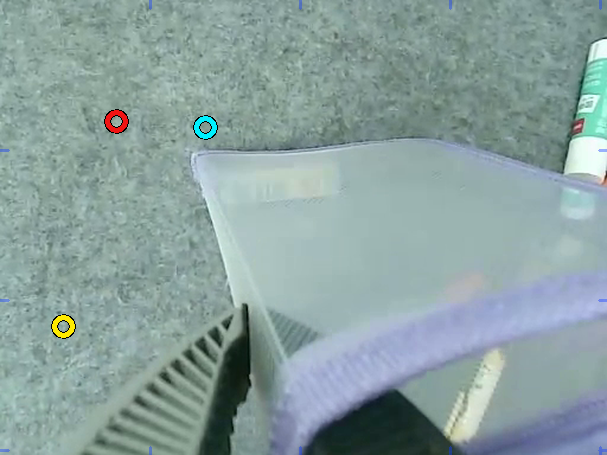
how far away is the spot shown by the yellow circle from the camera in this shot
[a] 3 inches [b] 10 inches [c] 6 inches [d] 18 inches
[b]
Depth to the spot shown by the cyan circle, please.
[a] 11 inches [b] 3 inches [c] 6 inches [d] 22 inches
[a]
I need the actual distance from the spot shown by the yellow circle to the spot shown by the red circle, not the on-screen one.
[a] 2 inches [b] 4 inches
[b]
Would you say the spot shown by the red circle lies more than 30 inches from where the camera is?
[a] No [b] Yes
[a]
